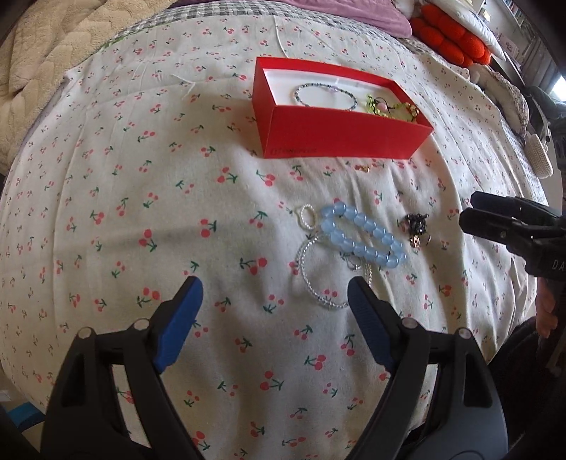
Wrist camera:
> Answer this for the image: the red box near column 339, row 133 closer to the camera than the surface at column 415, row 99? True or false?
True
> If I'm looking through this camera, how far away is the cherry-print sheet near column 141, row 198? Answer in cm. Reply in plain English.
From where the picture was taken, the cherry-print sheet near column 141, row 198 is about 15.0 centimeters away.
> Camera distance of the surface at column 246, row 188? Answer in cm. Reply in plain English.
The camera is separated from the surface at column 246, row 188 by 16.5 centimeters.
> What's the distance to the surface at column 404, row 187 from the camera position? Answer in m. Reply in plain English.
Seen from the camera, the surface at column 404, row 187 lies at a depth of 0.199 meters.
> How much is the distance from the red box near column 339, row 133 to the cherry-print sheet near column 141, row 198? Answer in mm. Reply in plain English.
From the red box near column 339, row 133 to the cherry-print sheet near column 141, row 198 it is 171 millimeters.
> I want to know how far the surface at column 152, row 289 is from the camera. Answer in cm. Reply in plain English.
The surface at column 152, row 289 has a depth from the camera of 12.8 centimeters.
